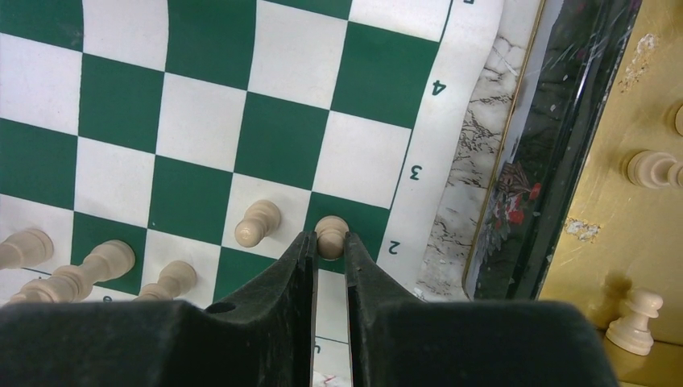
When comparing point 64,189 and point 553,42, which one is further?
point 64,189

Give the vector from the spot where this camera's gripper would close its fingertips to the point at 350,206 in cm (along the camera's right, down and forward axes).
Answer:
(0.9, -1.4, 1.2)

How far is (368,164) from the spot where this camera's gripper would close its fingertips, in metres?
0.037

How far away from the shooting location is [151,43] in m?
0.148

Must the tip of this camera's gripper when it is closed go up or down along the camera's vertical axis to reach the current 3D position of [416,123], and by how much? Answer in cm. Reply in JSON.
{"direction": "up", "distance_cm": 5.0}

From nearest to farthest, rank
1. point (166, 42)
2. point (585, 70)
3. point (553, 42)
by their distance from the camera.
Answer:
1. point (585, 70)
2. point (553, 42)
3. point (166, 42)

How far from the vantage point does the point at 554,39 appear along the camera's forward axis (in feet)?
0.414

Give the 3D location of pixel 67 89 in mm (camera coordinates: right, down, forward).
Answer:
(-123, -47, 154)

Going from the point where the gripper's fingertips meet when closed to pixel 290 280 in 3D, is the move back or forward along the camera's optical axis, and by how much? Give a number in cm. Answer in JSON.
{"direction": "back", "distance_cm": 5.8}

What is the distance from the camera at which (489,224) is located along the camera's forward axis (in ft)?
0.496

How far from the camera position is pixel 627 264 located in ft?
0.524

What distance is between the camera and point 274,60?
0.484 ft

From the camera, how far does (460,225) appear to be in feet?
0.533

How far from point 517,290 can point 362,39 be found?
11.2 cm

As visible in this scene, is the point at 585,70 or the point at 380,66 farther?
the point at 380,66

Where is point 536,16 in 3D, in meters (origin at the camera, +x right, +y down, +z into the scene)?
(0.078, -0.072, 0.140)

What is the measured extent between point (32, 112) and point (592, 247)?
26.3 cm

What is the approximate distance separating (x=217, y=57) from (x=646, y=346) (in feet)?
0.735

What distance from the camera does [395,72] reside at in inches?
5.76

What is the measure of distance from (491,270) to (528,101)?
68mm

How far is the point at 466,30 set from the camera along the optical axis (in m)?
0.139

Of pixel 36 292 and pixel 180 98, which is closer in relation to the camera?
pixel 36 292

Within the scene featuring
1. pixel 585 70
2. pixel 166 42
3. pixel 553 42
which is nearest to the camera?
pixel 585 70

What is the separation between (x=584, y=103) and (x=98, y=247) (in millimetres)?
203

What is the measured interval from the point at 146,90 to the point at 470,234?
16.0cm

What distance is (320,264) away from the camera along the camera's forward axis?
168 mm

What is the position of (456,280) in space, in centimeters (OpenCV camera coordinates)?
(5.5, 4.1, 16.9)
